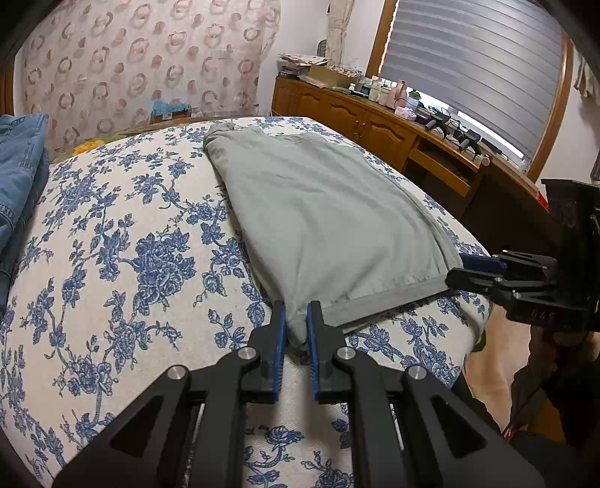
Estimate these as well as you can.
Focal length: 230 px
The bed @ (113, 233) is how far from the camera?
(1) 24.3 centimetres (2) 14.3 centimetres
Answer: 2
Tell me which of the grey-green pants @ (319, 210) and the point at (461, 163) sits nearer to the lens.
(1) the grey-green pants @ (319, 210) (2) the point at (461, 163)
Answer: 1
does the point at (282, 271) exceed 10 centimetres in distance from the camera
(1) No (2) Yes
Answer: 2
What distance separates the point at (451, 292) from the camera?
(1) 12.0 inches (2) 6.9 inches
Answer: 2
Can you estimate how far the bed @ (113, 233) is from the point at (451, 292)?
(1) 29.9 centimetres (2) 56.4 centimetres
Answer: 1
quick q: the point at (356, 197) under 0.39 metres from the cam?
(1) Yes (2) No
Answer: 1
